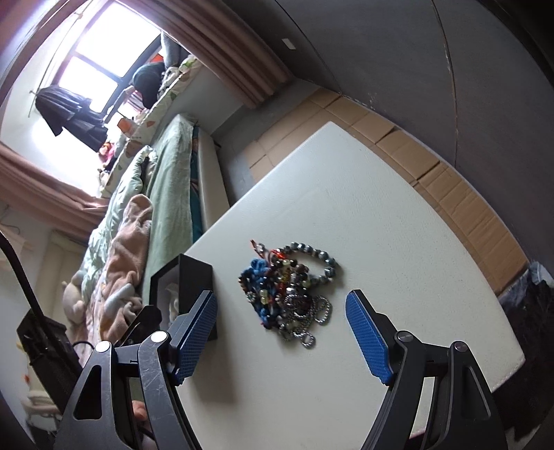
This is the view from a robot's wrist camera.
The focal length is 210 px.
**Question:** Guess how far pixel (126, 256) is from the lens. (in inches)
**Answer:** 19.2 in

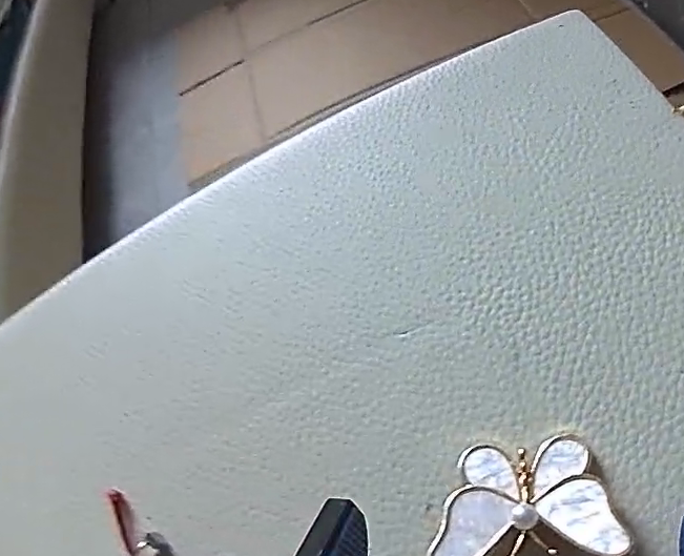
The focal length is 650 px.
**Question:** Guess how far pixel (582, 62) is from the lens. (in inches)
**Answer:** 6.9 in

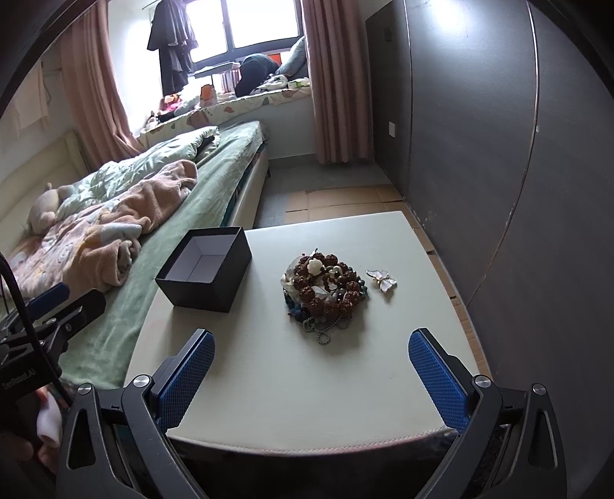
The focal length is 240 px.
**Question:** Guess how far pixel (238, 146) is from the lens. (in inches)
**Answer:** 38.2 in

